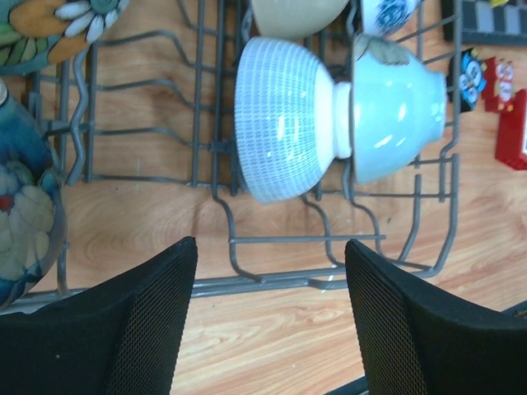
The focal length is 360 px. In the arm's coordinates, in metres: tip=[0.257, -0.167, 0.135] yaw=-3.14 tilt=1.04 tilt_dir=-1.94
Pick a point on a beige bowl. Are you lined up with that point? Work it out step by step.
Beige bowl: at (289, 20)
Going straight down, the gripper lands at: (177, 234)
Offset right in the picture ≈ 0.045 m
Offset up in the picture ≈ 0.139 m
Picture right, in the arm's axes = (cos(yaw), sin(yaw)) = (cos(-3.14), sin(-3.14)) = (-1.000, -0.002)
Picture up, in the arm's axes = (-sin(yaw), cos(yaw)) = (0.002, -1.000)
Move = offset right * picture right + offset up * picture up = 0.045 * (-1.000, -0.002) + 0.139 * (0.002, -1.000) = (-0.045, -0.139) m
New position = tip + move = (0.257, -0.167) + (-0.045, -0.139) = (0.212, -0.306) m
Distance to move = sqrt((-0.045)^2 + (-0.139)^2) = 0.146 m
Lined up (within 0.02 m)? 0.146 >= 0.02, so no
